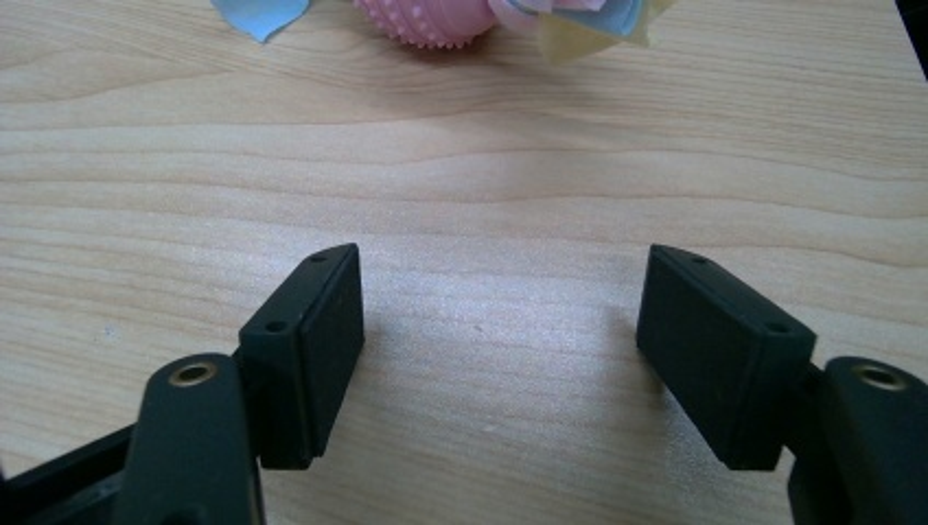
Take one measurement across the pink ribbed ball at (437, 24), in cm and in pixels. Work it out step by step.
True span: about 3.5 cm
Opposite edges: (375, 24), (493, 24)
Span in pixels = 493 - 375 = 118 px
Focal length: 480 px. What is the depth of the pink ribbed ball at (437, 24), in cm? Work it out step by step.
Distance from the camera = focal length * true span / span in pixels = 480 * 3.5 / 118 = 14.2 cm
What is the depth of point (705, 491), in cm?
9.1
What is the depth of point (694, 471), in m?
0.093
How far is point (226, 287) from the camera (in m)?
0.112
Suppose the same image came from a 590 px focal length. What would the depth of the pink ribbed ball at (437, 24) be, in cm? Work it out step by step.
Distance from the camera = focal length * true span / span in pixels = 590 * 3.5 / 118 = 17.5 cm
